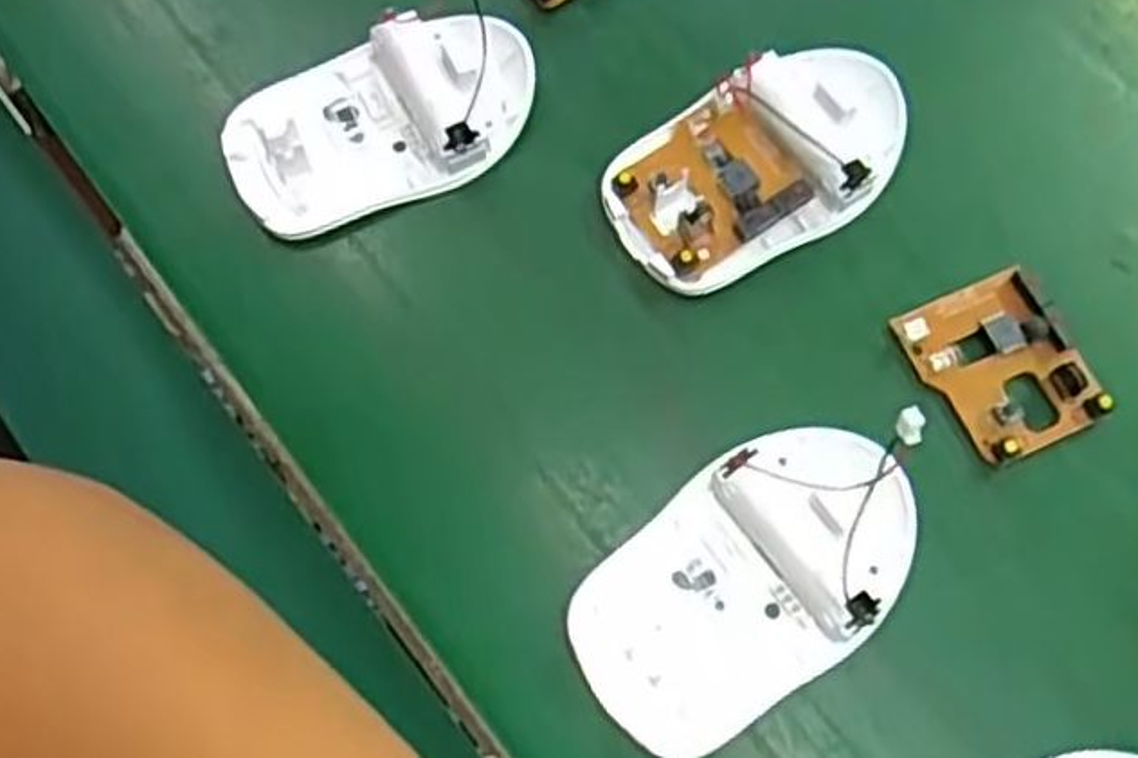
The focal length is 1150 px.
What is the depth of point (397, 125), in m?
0.34
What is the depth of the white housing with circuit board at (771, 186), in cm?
34.9
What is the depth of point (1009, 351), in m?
0.32
